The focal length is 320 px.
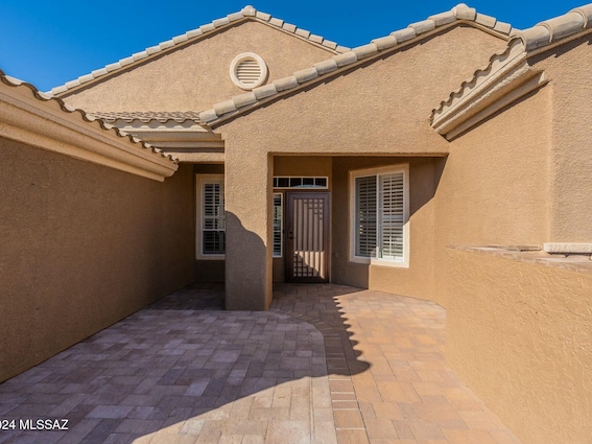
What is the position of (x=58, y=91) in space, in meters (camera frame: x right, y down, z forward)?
(-8.38, -4.63, 11.92)

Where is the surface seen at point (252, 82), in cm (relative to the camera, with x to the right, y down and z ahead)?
(-152, -493, 1149)

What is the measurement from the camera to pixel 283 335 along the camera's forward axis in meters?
5.83

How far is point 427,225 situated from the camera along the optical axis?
8.10 meters

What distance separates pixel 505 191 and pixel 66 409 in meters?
6.68

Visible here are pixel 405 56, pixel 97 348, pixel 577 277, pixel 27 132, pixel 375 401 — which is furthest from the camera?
pixel 405 56

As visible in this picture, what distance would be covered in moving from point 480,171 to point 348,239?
4.66 meters

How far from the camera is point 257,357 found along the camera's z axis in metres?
4.96

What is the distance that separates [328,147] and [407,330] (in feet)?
13.5

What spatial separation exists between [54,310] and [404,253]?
752 centimetres

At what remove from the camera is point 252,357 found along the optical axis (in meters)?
4.96

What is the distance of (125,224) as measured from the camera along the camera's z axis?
23.0 ft

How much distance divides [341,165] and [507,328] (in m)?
7.43

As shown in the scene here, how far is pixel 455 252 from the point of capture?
440 centimetres

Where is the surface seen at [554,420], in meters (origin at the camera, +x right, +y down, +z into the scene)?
(2.15, 1.65, 2.59)

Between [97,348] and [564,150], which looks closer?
[564,150]

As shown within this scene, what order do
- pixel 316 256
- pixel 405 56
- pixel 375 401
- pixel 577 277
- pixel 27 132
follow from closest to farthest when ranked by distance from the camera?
pixel 577 277, pixel 375 401, pixel 27 132, pixel 405 56, pixel 316 256

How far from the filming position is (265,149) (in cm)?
724

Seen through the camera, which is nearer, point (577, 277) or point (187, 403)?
point (577, 277)

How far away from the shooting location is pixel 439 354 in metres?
5.00

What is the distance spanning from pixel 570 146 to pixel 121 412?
6440 millimetres

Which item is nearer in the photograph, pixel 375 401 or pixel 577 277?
pixel 577 277

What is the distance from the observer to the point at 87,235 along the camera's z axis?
588cm
